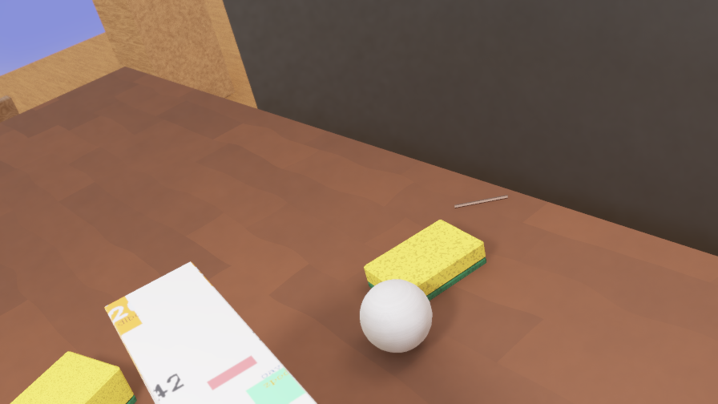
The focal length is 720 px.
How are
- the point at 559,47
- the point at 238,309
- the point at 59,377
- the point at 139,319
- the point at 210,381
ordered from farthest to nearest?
the point at 559,47
the point at 238,309
the point at 59,377
the point at 139,319
the point at 210,381

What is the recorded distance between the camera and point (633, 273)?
0.587 metres

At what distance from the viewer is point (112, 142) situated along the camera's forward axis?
1.082 m

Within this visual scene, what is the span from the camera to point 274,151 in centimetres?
92.9

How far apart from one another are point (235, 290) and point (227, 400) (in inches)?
14.13

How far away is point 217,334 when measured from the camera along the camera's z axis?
1.244 feet

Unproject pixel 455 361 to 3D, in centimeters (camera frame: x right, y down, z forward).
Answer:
(7.3, 12.2, 54.9)

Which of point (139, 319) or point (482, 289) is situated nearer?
point (139, 319)

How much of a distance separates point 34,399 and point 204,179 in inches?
15.53

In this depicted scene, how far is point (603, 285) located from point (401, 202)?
9.51 inches

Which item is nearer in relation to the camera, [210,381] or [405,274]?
[210,381]

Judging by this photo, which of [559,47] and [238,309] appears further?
[559,47]

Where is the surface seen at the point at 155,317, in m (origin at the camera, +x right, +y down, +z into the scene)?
(-0.114, 0.064, 0.404)

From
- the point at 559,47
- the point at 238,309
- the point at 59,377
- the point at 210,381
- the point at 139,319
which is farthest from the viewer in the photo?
the point at 559,47

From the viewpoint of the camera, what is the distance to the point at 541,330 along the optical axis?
1.825 feet

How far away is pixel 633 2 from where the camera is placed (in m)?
0.808

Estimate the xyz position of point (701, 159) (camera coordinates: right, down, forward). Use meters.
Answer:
(0.401, -0.050, 0.844)

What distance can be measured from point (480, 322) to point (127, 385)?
11.33 inches

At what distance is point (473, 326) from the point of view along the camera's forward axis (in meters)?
0.577

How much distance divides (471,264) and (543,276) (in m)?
0.062

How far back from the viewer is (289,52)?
55.61 inches

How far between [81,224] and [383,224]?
0.393 m

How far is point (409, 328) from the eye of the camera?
53.9cm
